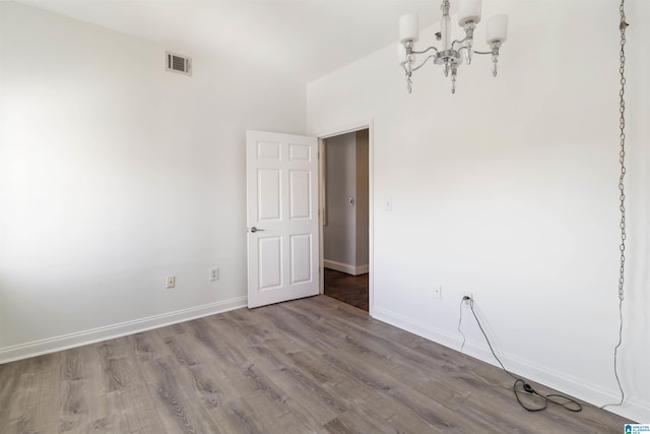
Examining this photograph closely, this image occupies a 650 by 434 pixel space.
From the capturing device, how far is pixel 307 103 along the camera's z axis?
416 cm

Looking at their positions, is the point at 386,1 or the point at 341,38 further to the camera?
the point at 341,38

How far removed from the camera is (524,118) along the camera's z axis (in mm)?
2168

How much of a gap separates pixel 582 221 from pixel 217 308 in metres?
3.27

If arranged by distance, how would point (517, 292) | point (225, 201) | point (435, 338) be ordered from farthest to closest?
point (225, 201) → point (435, 338) → point (517, 292)

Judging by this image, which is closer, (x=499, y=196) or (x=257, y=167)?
(x=499, y=196)

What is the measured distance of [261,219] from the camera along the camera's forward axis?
3.62 meters

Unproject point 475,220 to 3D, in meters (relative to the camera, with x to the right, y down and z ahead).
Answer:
(1.15, 0.02, 2.47)

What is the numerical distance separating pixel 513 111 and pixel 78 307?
3.74 m

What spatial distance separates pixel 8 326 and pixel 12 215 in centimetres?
85

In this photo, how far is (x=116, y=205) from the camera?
2863mm

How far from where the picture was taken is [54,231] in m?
2.60

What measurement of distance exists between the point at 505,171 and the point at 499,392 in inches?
57.9

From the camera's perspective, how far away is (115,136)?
2.84m

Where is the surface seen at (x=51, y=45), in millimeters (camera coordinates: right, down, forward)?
(-2170, -1361, 2557)

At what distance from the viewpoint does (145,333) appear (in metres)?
2.97

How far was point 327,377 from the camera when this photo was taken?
2.23m

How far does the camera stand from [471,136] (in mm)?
2473

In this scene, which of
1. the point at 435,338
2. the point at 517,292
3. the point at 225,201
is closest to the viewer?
the point at 517,292

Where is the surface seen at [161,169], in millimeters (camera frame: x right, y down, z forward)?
(-1567, -459, 3100)

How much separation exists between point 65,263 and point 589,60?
399 centimetres

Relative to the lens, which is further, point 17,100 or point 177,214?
point 177,214

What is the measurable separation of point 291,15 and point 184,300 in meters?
2.81
